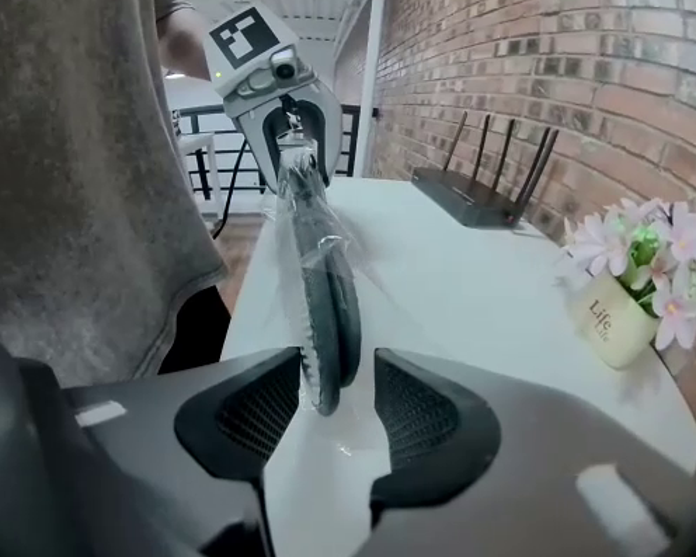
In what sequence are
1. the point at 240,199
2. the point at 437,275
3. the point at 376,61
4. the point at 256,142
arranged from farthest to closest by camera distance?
1. the point at 240,199
2. the point at 376,61
3. the point at 437,275
4. the point at 256,142

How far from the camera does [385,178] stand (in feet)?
4.753

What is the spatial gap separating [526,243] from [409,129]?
1017mm

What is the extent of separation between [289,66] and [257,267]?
0.707 ft

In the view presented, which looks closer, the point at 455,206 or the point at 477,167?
the point at 455,206

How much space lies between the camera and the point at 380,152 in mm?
1494

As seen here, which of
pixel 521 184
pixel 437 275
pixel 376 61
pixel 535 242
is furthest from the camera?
pixel 376 61

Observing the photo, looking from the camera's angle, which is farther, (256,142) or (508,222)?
(508,222)

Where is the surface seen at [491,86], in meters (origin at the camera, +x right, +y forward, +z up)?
(0.464, 0.420, 0.572)

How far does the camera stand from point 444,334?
198 mm

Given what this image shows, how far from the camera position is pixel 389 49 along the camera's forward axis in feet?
3.410

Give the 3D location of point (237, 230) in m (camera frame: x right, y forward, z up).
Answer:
(-1.007, 1.746, 0.415)

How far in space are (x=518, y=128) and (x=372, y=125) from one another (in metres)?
1.469

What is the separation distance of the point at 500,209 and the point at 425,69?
3.174 ft

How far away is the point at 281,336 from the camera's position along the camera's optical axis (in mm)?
179

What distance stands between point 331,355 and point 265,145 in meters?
0.201

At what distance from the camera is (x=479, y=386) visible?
0.230 feet

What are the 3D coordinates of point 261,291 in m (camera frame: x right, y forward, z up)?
(-0.090, 0.213, -0.015)

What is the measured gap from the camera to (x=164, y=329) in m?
0.165

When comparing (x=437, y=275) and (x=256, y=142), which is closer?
(x=256, y=142)

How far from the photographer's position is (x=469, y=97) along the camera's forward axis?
0.524 m

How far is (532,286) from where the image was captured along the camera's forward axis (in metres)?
0.258

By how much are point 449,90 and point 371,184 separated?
2.098ft
